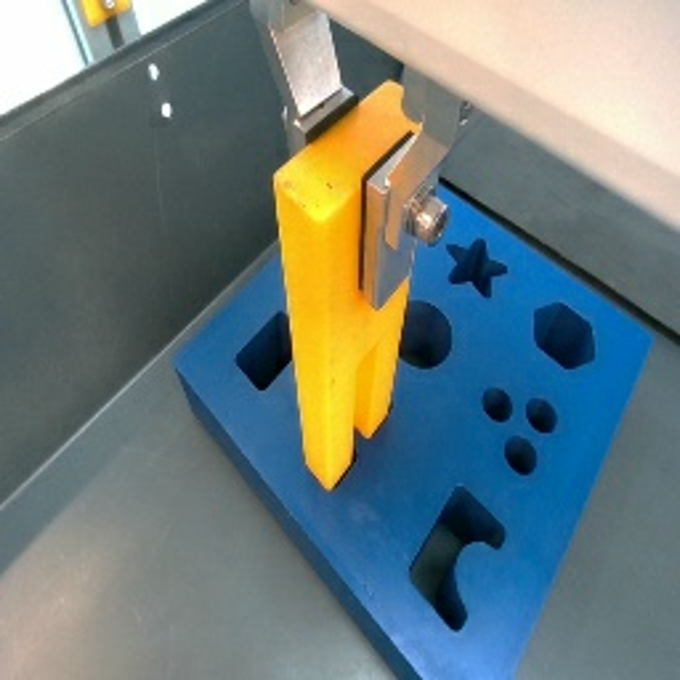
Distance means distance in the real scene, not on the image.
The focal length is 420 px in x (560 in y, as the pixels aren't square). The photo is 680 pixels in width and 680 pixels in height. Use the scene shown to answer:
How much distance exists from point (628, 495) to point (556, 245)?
171 mm

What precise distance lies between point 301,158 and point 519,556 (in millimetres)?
188

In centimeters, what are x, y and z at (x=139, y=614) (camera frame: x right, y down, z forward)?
(-11.5, 12.3, 24.4)

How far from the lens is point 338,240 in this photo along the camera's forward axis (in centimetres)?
11.9

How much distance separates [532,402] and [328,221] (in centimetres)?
20.0

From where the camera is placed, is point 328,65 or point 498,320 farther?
point 498,320

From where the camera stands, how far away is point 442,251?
1.020 ft

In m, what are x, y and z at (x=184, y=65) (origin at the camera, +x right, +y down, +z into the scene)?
(-0.101, -0.141, 0.281)

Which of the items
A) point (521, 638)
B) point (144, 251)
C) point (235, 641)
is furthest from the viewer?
point (144, 251)

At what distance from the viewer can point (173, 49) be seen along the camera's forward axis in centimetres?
27.3

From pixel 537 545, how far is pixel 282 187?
0.194 meters

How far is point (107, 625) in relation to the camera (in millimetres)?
241

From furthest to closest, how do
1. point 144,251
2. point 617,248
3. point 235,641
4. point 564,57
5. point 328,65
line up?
point 617,248 → point 144,251 → point 235,641 → point 328,65 → point 564,57

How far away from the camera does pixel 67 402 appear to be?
28.7 cm

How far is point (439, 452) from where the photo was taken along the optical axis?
0.239 m

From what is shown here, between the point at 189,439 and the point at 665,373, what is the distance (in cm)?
36.6

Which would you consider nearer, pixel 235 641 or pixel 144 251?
pixel 235 641

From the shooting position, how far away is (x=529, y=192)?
379 millimetres

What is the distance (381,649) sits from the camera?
22.3cm

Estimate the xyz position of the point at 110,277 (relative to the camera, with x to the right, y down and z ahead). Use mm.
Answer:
(-153, -32, 284)

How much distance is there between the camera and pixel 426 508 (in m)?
0.224

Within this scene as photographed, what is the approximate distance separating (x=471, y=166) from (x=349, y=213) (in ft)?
1.088

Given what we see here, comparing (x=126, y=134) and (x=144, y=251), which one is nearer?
(x=126, y=134)
